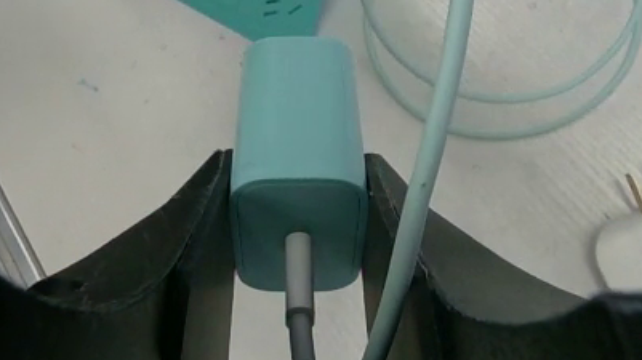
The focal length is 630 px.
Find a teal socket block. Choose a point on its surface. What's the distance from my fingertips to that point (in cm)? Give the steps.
Where the fingertips would meet: at (299, 169), depth ≈ 14.9 cm
Teal socket block: at (298, 159), depth ≈ 12.0 cm
Ahead = object depth − fingertip depth = 12.0 − 14.9 = -2.9 cm
Right of the fingertips ≈ 0.0 cm
Down from the fingertips ≈ -0.5 cm
Straight-line distance = √(ahead² + right² + down²) = √((-2.9)² + 0.0² + (-0.5)²) = 2.9 cm
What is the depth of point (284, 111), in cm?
13.1
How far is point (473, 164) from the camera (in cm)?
28.7
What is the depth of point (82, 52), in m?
0.376
